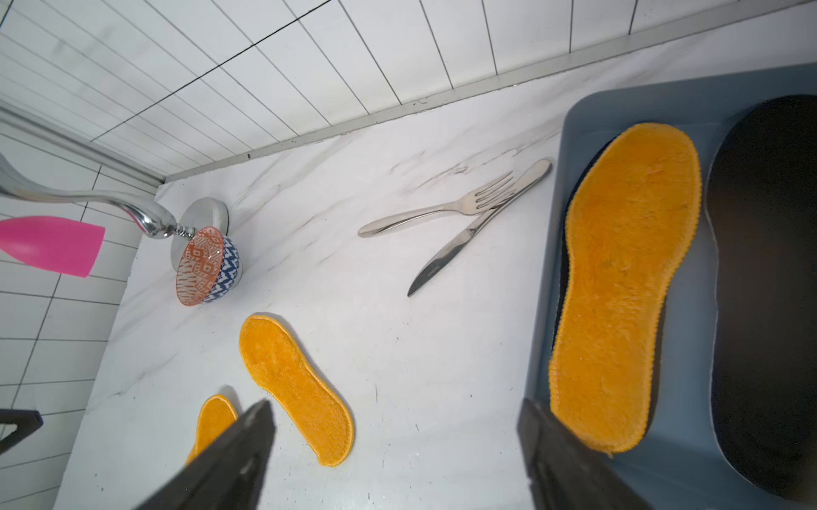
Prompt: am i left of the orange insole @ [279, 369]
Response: No.

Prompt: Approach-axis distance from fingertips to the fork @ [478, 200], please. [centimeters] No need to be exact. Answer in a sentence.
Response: The gripper's remaining advance to be level with the fork @ [478, 200] is 24 centimeters.

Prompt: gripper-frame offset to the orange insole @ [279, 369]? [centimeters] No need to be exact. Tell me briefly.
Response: It's 16 centimeters left, 20 centimeters down and 21 centimeters forward.

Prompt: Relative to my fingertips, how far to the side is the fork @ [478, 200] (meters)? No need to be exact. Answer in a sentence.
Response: Laterally, the fork @ [478, 200] lies away from the gripper tips by 0.08 meters right.

